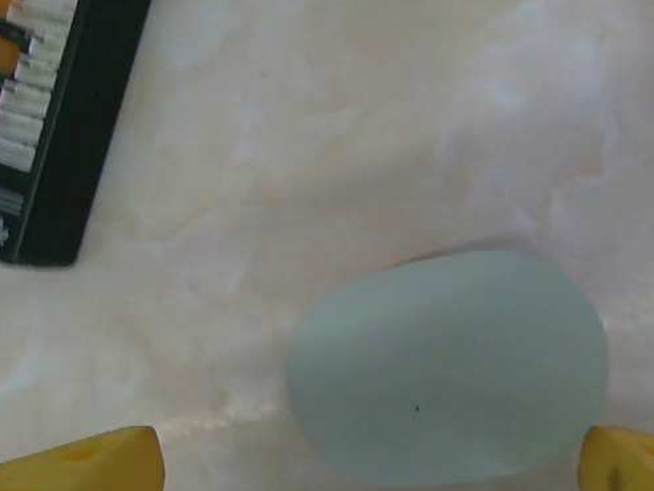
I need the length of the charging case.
About 5.9 cm
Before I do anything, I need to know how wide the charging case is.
About 4.0 cm
